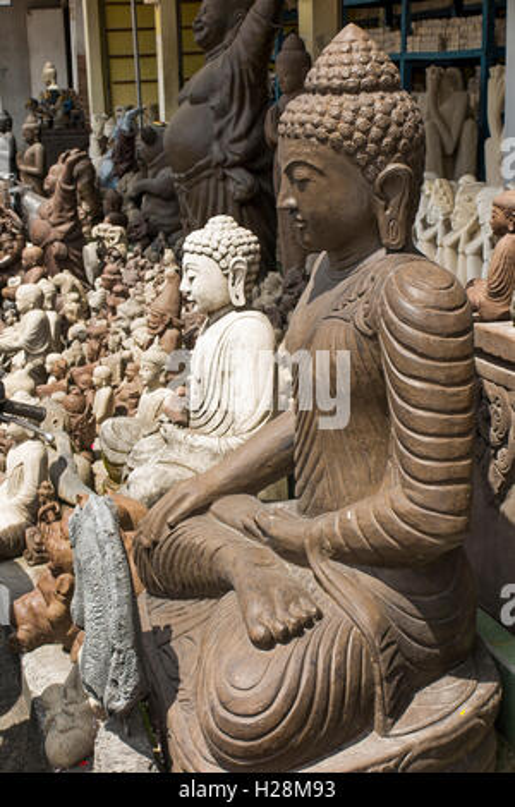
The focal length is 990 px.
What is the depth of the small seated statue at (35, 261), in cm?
1030.5
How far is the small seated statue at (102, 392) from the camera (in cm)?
591.4
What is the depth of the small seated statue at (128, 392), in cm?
603.1
